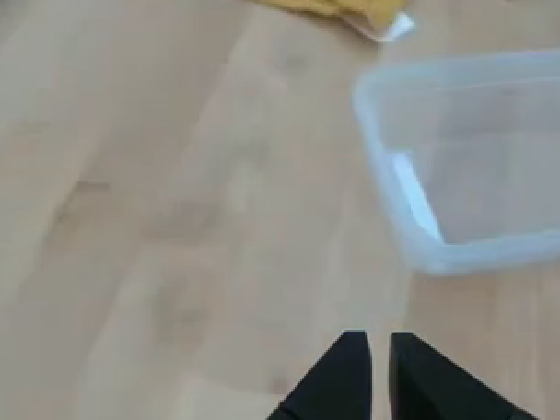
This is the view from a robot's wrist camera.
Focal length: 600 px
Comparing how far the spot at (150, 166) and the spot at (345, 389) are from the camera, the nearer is the spot at (345, 389).
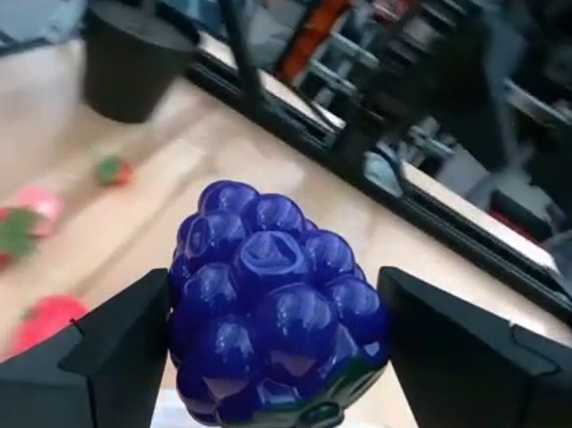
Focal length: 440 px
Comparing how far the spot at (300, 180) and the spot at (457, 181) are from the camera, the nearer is the spot at (300, 180).
